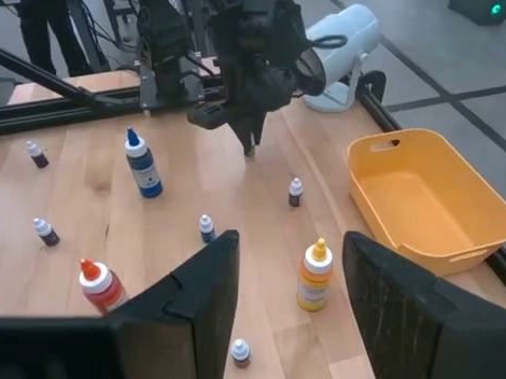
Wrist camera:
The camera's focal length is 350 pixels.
After the wrist spins the camera 180 degrees about its viewing axis, where does the blue bottle at <139, 155> appear, right or left?
Answer: Right
If the image were rotated 90 degrees clockwise, would the blue bottle at <139, 155> be above or below the white cap at <239, 346>?
Answer: Above
If the robot kept only the left half of the image, would the yellow-orange bin at <438, 215> still be visible?
Answer: No
